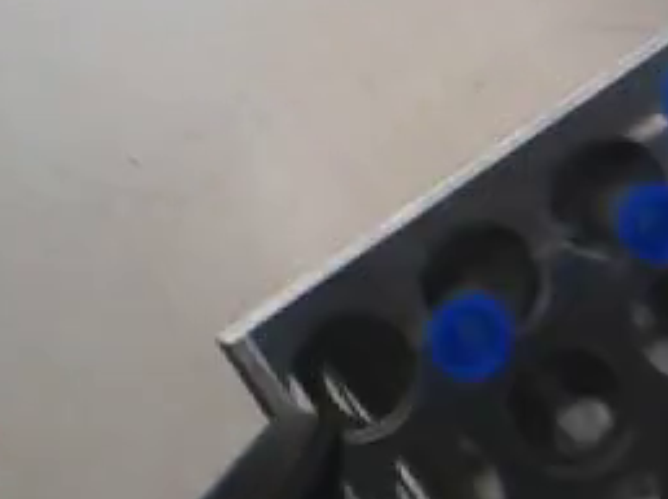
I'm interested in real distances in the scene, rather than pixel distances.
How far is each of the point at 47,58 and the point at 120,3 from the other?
2.2 centimetres

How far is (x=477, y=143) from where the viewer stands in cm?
30.0

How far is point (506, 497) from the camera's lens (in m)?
0.208

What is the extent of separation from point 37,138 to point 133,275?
0.041 meters

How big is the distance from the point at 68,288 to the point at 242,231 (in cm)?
4.3

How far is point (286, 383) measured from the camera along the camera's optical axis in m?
0.215

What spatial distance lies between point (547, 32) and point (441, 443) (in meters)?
0.127

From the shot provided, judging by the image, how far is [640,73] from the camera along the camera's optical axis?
0.206m

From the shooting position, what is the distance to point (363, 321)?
0.703ft

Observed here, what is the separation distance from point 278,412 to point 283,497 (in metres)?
0.116

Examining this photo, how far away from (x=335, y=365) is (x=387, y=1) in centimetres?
12.2

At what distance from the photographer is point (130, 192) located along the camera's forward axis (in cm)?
31.4

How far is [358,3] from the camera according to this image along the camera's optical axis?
30.9 cm

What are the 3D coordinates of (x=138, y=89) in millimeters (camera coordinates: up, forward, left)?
(39, 317, 47)

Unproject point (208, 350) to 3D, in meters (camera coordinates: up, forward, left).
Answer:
(-0.023, 0.308, 0.029)

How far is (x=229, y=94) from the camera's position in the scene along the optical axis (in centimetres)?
31.2

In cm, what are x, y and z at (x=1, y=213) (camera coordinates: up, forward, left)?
(0.9, 32.0, 7.8)

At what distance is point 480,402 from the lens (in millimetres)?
209
